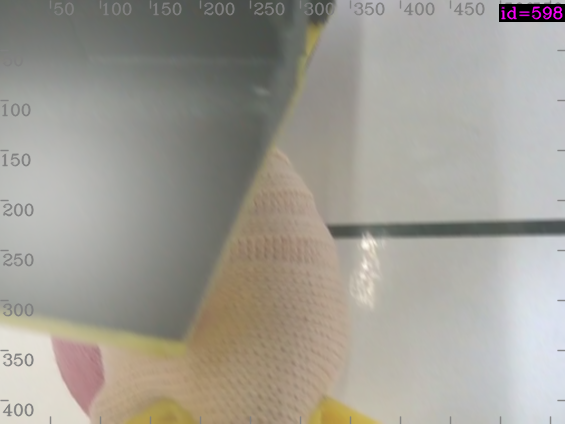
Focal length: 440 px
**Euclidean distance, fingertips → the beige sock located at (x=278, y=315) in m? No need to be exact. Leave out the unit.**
0.03

